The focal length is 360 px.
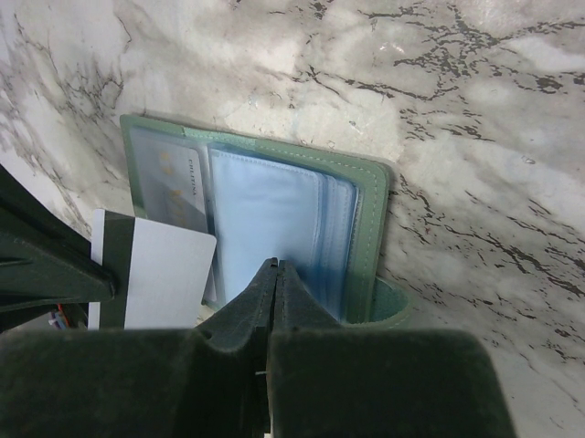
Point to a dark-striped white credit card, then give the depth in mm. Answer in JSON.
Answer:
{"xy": [169, 278], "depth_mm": 175}

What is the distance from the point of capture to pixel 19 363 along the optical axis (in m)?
0.03

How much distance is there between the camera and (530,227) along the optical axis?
0.10 meters

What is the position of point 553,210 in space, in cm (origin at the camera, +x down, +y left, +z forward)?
(-0.3, -6.6, 9.1)

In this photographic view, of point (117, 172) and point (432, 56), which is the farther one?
point (117, 172)

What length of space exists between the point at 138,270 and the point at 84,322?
27.9 cm

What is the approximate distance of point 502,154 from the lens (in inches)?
3.70

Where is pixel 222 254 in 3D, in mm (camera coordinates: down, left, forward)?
(16, 35, 174)

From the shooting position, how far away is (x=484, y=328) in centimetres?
11.2

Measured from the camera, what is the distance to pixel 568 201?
0.289ft

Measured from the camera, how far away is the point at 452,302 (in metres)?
0.12

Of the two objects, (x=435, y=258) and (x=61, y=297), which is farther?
(x=61, y=297)

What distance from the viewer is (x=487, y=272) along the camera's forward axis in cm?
10.6

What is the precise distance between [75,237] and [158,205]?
0.05m

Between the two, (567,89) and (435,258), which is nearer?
(567,89)

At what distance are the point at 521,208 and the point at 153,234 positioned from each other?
14.4cm

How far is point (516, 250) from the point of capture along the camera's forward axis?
0.325 ft

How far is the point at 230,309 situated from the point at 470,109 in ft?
0.27
